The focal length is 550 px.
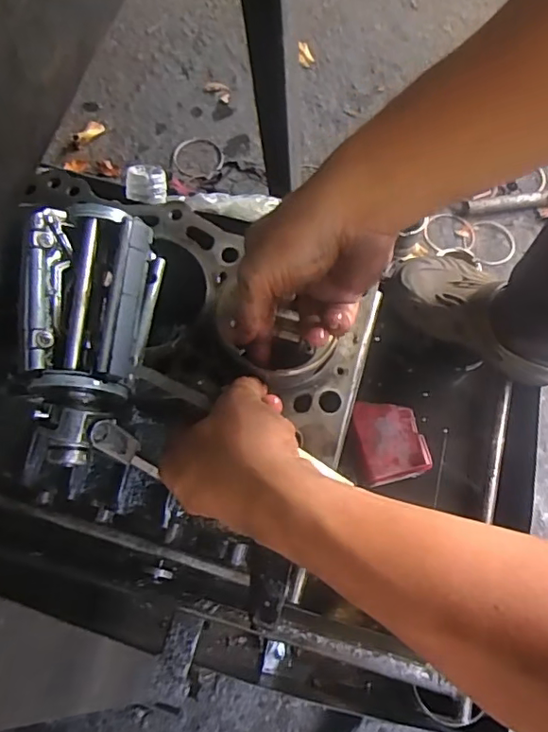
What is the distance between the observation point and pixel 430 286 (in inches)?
30.48

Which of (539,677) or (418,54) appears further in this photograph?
(418,54)

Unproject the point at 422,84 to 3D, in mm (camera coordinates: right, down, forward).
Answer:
(73, -137, 266)

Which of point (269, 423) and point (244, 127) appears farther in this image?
point (244, 127)

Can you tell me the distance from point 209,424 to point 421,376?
2.335 feet

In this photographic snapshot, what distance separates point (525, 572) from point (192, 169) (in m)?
1.021

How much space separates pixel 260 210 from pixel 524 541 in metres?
0.325

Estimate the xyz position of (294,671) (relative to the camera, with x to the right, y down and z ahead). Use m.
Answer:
(0.029, 0.439, 0.787)

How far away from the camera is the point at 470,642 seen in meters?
0.198

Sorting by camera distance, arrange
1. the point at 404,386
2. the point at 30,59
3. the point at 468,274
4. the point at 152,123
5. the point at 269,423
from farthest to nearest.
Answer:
the point at 152,123 > the point at 404,386 > the point at 468,274 > the point at 269,423 > the point at 30,59

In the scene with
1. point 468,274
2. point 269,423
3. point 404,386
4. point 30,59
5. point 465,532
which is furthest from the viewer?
point 404,386

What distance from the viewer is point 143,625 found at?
2.613 ft

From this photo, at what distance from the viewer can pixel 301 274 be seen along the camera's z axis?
0.311m

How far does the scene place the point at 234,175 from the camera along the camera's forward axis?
106.2cm

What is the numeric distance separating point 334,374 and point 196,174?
79.8cm

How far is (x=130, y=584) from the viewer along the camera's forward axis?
26.47 inches

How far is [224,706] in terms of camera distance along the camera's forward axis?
31.20 inches

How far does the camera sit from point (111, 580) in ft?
2.210

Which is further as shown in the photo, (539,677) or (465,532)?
(465,532)

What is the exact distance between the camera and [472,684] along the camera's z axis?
20.1 centimetres

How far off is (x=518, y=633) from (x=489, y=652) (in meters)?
0.012

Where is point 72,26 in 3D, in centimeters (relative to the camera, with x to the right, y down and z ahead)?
(-6.3, -10.6, 17.1)

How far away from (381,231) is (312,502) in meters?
0.158
